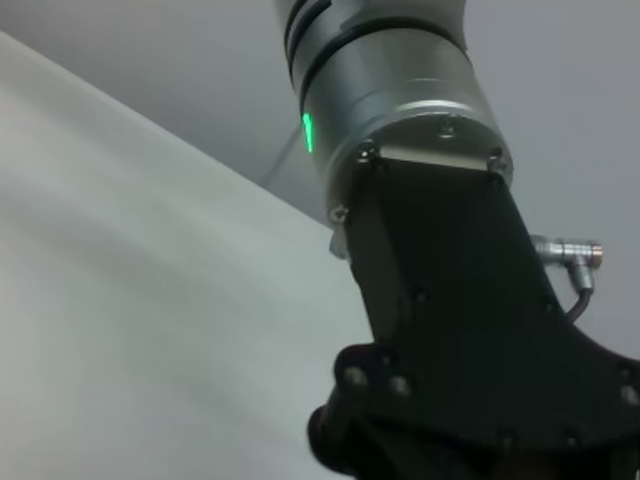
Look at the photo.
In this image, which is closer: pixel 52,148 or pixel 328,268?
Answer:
Pixel 52,148.
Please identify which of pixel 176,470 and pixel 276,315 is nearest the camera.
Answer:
Pixel 176,470.
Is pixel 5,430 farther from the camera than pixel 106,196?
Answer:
Nope.
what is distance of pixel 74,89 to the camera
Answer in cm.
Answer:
75.6 cm.
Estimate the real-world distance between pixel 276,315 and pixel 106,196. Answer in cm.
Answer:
12.9 cm.
